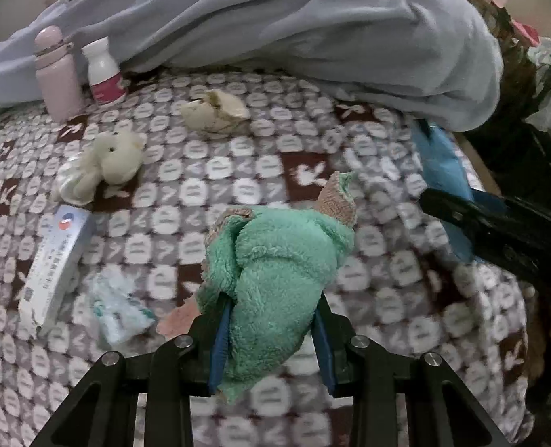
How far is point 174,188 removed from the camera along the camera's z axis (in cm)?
21.7

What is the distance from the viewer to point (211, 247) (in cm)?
11.4

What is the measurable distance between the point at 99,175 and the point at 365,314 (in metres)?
0.264

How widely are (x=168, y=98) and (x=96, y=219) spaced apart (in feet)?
0.615

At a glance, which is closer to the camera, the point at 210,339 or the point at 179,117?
the point at 210,339

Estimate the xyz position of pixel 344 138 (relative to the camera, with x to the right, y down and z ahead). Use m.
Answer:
(0.072, -0.090, 0.246)

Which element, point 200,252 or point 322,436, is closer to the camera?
point 322,436

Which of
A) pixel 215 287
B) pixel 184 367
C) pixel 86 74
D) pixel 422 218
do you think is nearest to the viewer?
pixel 184 367

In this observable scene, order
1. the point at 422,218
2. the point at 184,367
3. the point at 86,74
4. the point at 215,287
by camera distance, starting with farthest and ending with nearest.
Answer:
the point at 86,74, the point at 422,218, the point at 215,287, the point at 184,367

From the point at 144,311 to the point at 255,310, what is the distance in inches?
4.13

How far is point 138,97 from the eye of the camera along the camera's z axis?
282mm

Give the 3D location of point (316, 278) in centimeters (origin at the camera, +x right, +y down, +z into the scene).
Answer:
(1.8, 2.4, 10.4)

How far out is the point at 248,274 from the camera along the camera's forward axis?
0.102 m

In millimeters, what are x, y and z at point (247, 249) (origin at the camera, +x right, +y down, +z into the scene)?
(-12, 11, 106)

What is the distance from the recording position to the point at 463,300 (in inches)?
6.28

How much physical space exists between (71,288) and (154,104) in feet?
0.803

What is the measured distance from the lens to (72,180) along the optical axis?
0.595 ft

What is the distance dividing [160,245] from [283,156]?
5.64 inches

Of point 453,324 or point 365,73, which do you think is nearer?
point 453,324

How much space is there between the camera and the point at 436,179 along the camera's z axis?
151mm

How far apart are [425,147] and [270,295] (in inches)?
5.98

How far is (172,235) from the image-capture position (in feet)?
0.634

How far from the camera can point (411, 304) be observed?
16.7cm
